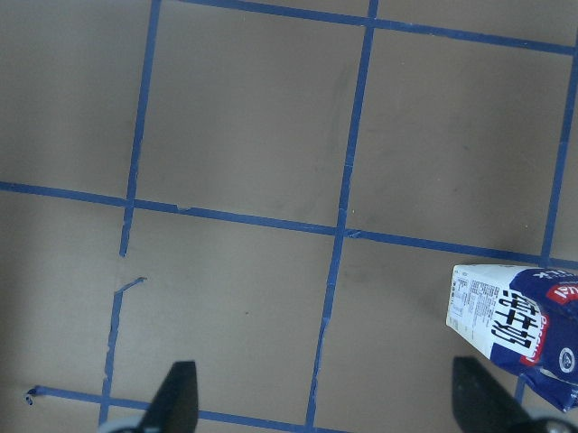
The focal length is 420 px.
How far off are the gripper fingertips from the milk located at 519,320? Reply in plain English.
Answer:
The fingertips are 0.274 meters from the milk located at 519,320.
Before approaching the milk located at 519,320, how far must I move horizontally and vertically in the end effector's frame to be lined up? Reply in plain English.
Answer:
To center the milk located at 519,320 on the tool axis, the gripper moves 0.185 meters to the right and 0.050 meters down.
